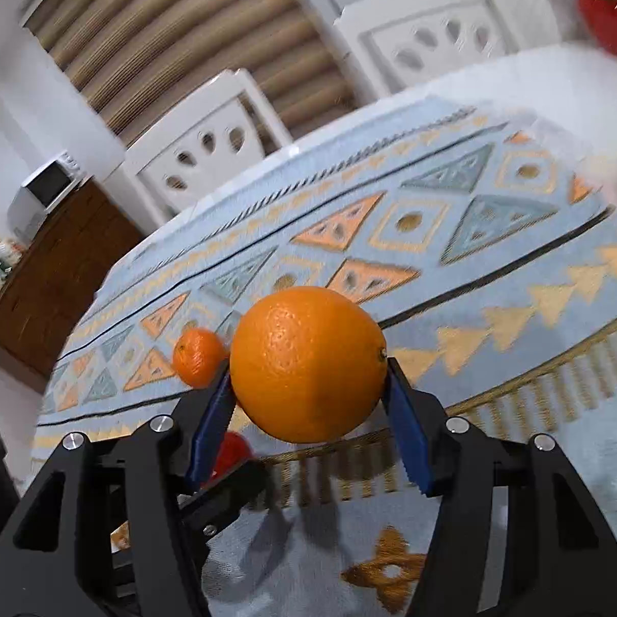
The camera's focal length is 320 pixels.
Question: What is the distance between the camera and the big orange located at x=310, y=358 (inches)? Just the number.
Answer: 3.6

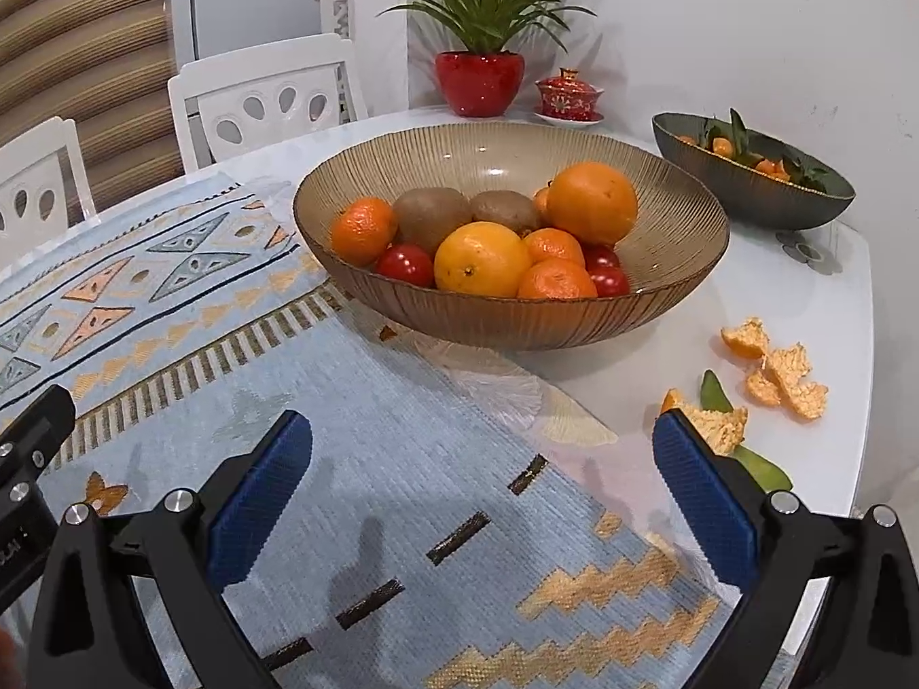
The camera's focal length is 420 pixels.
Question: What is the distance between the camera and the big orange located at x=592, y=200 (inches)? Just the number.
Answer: 9.4

